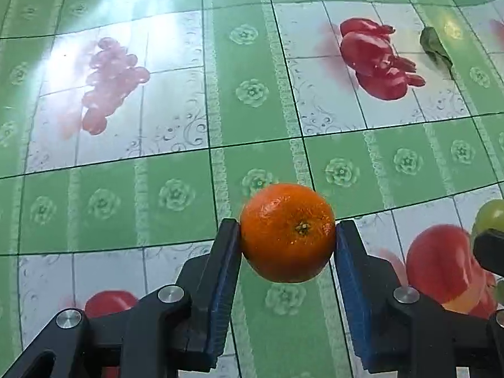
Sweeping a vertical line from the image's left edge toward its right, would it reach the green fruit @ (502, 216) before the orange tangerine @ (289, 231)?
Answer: no
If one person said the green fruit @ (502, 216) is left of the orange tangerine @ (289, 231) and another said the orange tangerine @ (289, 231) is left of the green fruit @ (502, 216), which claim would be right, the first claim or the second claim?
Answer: the second claim
